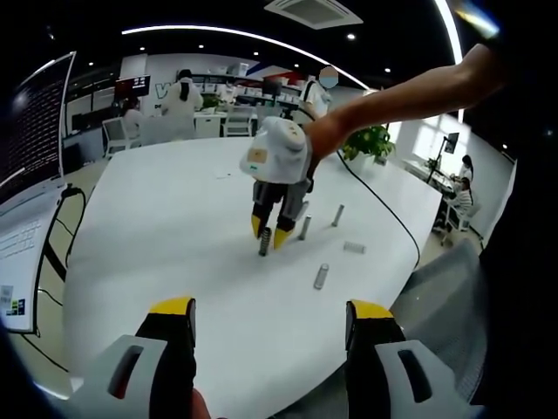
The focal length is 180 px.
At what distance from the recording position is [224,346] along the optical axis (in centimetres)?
18.5

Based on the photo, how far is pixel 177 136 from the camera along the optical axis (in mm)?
1110

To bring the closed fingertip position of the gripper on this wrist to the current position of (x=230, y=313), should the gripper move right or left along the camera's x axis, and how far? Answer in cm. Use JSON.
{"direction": "left", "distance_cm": 6.4}

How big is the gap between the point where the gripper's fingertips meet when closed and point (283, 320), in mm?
144

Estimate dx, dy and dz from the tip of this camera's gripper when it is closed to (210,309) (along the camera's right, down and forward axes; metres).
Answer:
(-0.092, 0.069, 0.109)

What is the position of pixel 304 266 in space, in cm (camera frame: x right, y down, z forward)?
(5.5, 8.8, 32.4)

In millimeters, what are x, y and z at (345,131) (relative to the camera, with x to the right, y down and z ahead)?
(102, -123, 227)

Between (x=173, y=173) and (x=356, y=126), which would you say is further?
(x=173, y=173)

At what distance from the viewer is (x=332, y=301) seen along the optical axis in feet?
0.872

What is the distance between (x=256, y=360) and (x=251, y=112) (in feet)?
11.048

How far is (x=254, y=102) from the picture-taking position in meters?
4.876

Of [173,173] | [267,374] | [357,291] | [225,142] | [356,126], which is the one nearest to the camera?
[267,374]

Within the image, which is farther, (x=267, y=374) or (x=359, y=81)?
(x=359, y=81)

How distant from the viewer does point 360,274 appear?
32.3 centimetres

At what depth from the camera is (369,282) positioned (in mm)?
308

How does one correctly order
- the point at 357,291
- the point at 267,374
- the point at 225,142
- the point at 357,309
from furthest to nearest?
the point at 225,142
the point at 357,291
the point at 267,374
the point at 357,309

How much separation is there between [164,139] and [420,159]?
5883 millimetres

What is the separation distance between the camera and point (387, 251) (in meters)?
0.393

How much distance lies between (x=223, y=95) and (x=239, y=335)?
473.1 centimetres

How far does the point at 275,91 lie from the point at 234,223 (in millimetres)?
4264

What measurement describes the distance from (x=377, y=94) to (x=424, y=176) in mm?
3411

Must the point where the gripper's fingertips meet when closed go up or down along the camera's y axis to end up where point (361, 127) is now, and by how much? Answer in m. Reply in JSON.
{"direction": "up", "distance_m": 0.192}

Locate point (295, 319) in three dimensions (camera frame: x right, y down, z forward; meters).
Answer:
(0.030, 0.144, 0.235)

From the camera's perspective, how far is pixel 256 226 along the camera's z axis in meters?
0.307

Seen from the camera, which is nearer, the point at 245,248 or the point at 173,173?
the point at 245,248

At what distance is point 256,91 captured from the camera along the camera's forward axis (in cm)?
479.8

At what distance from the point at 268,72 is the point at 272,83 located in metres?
2.236
